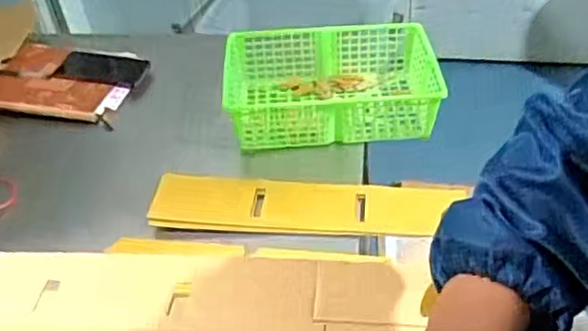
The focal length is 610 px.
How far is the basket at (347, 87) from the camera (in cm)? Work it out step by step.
Opposite edges: (221, 92), (444, 78)
Physical span ~ 36.9 cm
Span in the image = sqrt((444 - 221)**2 + (92 - 78)**2) = 223 px
Distance = focal length * physical span / span in the image = 610 * 36.9 / 223 = 100.9 cm
